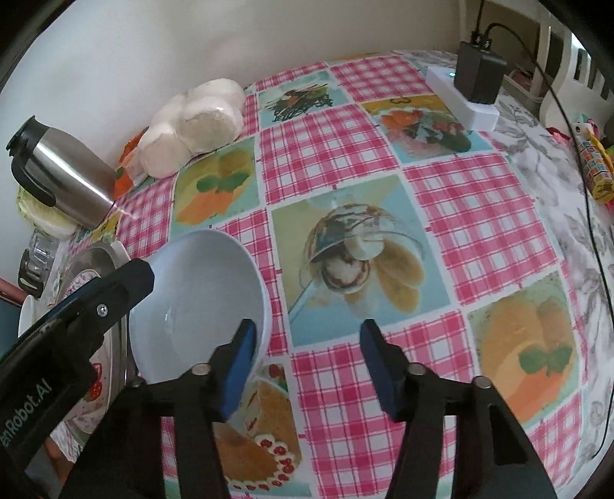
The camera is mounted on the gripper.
Question: Estimate how far from the lens the spot at (x=321, y=380) is.
Answer: approx. 14.4 cm

Question: Could you estimate how far the spot at (x=410, y=376) is from the camera?
Answer: approx. 7.1 cm

Question: Compared with the power strip at (x=476, y=116), is the spot at (x=383, y=373) farther from the camera?
Answer: no

Question: Which object has the greater depth, the spot at (x=312, y=167) or the spot at (x=109, y=295)?
Answer: the spot at (x=312, y=167)

Question: distance from the power strip at (x=476, y=116) to the spot at (x=410, y=376)?
Answer: approx. 26.0 cm

